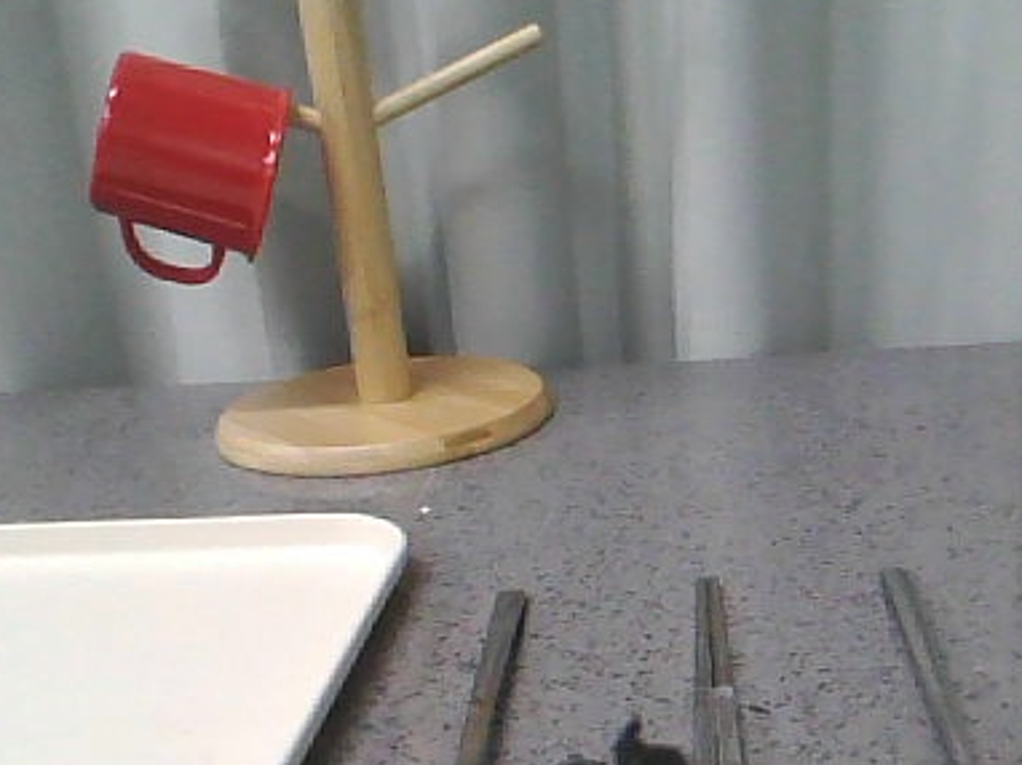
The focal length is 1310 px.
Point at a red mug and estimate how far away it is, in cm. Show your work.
Location: (191, 137)
Edges: (95, 152), (272, 195)
Size in the image = sqrt((272 - 95)^2 + (195 - 152)^2) = 182 px
Physical size: about 6.8 cm
Depth = focal length * physical size / size in the image = 1310 * 6.8 / 182 = 48.9 cm
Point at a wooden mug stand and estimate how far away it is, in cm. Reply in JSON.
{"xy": [386, 410], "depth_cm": 58.0}
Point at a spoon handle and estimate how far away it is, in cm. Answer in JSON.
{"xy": [905, 603], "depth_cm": 39.2}
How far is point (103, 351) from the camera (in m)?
0.712
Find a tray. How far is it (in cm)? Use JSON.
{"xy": [30, 736], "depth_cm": 35.1}
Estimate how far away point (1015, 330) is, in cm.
66.0
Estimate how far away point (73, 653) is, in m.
0.396
